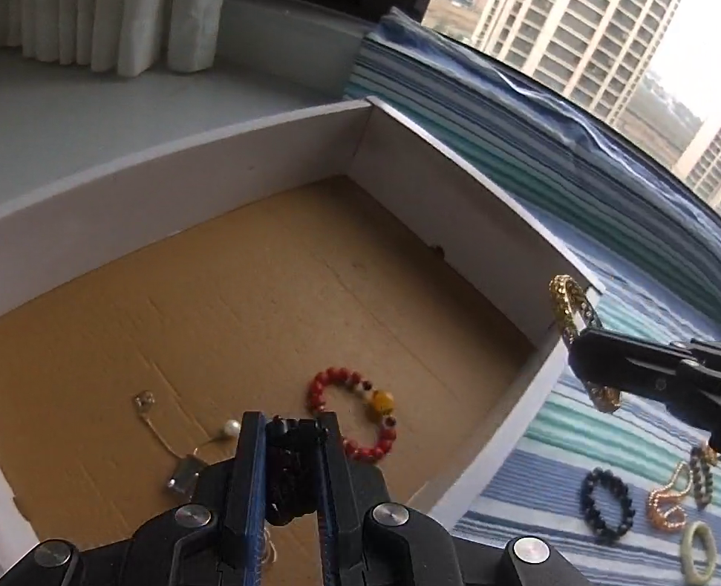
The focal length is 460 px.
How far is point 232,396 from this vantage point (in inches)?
12.12

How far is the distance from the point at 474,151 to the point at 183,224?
0.450 metres

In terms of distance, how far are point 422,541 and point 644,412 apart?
53.0 centimetres

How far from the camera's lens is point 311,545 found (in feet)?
0.854

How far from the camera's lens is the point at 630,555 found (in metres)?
0.337

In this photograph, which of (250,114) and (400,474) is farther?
(250,114)

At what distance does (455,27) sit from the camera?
2.286 feet

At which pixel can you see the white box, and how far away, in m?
[468,205], 0.446 m

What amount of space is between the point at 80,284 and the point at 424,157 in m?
0.347

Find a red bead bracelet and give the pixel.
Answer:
(353, 412)

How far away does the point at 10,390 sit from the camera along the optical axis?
0.244 metres

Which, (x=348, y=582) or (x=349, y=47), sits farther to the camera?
(x=349, y=47)

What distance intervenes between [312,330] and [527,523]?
244 mm

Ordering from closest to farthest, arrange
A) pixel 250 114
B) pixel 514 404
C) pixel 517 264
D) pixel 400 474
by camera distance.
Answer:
1. pixel 514 404
2. pixel 400 474
3. pixel 517 264
4. pixel 250 114

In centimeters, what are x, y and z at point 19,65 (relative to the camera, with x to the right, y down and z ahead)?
(-51.1, -37.0, 50.2)

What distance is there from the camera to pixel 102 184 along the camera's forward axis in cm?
27.9

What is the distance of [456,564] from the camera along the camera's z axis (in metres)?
0.067

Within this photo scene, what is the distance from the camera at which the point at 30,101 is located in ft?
1.487

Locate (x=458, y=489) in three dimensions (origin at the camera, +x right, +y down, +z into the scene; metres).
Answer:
(0.053, 0.099, 0.217)
